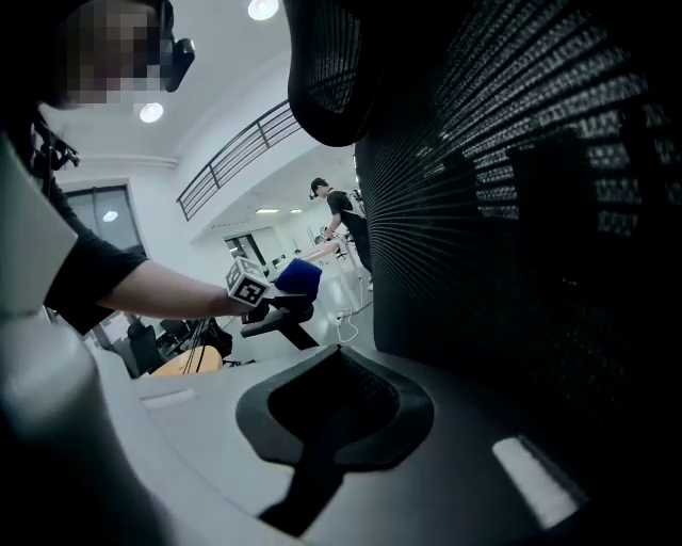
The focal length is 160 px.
For this photo, is point (221, 290) or point (291, 269) closer to the camera?
Point (221, 290).
What distance separates point (262, 346) from point (231, 154)? Report lengths in metres.
Roughly 3.8 meters.
How far is point (221, 290) from point (336, 315)? Report lengths in metres.
Roughly 1.6 meters.
how far away is point (231, 154) from the camera in this shot
Report lengths in metres.
Roughly 2.6 meters.
What is the distance between the camera and point (214, 351)? Report lengths in metres.
Roughly 0.5 meters.
Please report the distance between the lens and point (296, 214). Report lengths in metres.
Roughly 5.4 meters.
Estimate the real-world distance between point (291, 269) and point (214, 351). Report lengths in metres.
Roughly 0.5 meters.
Find the depth of point (262, 346). Report lengths in metres.
Roughly 1.9 meters.
